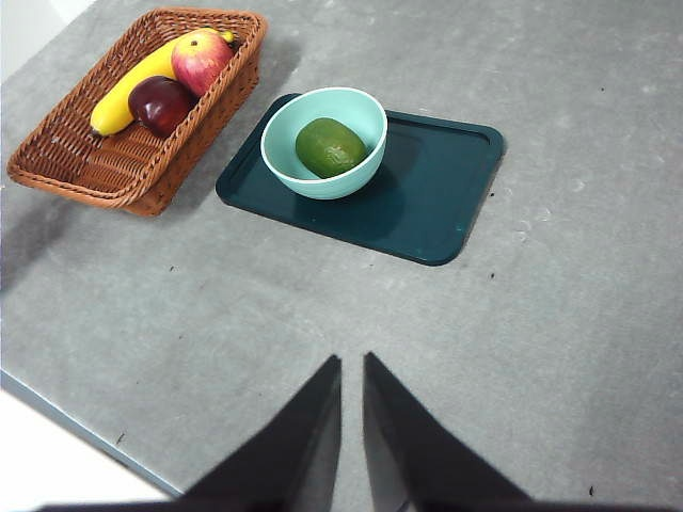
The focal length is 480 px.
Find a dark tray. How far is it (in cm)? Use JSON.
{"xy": [447, 203], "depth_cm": 44.4}
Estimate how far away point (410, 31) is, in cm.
59.5
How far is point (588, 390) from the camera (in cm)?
33.9
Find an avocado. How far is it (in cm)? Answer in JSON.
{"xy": [332, 148], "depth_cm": 43.8}
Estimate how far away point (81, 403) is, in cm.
41.2
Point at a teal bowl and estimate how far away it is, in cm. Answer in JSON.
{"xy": [280, 159], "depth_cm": 46.0}
